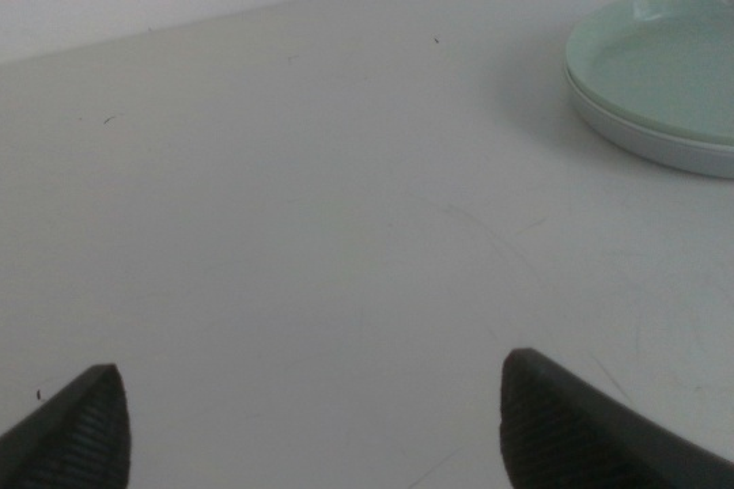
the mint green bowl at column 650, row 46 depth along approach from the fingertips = 0.339 m
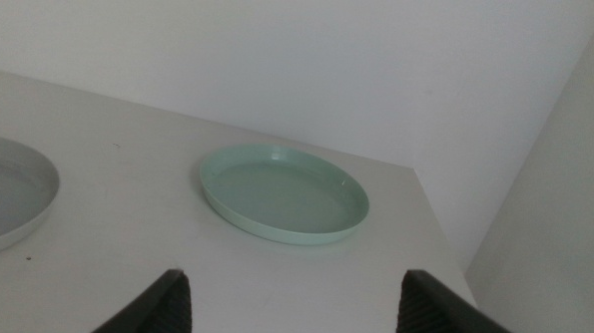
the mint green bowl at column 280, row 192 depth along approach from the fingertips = 0.374 m
